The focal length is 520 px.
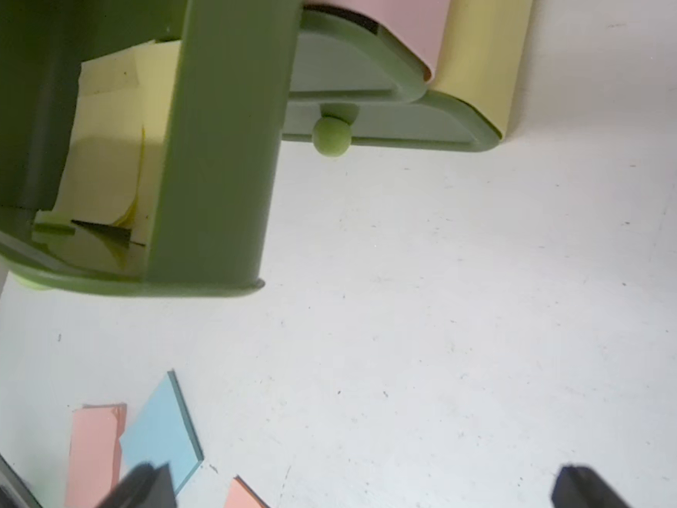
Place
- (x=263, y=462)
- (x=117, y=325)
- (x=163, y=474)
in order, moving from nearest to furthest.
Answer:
1. (x=163, y=474)
2. (x=263, y=462)
3. (x=117, y=325)

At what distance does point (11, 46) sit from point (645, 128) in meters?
0.32

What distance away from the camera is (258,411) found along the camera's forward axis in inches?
14.28

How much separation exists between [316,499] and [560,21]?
29.0 cm

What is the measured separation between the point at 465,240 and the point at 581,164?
70 mm

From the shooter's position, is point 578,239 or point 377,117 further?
point 377,117

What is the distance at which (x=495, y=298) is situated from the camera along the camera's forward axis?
10.66 inches

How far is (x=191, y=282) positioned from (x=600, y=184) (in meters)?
0.20

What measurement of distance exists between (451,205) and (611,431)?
13.0cm

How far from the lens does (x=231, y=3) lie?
0.14 m

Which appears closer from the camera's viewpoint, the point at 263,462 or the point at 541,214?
the point at 541,214

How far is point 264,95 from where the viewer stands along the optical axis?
15.0 centimetres

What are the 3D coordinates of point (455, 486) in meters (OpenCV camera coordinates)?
(0.058, 0.106, 0.269)

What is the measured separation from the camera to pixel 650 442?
22.0 centimetres

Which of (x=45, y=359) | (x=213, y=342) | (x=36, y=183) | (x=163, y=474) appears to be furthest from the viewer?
(x=45, y=359)

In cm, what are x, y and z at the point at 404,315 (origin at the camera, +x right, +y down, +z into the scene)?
(3.9, 3.2, 30.3)

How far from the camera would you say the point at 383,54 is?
7.47 inches

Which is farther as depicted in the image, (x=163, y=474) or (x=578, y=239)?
(x=578, y=239)

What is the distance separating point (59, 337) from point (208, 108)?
512mm

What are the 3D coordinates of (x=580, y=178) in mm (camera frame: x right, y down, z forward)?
(121, -36, 253)

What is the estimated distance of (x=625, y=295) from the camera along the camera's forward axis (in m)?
0.23

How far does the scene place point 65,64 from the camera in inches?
10.89

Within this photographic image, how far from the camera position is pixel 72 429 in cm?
51.2
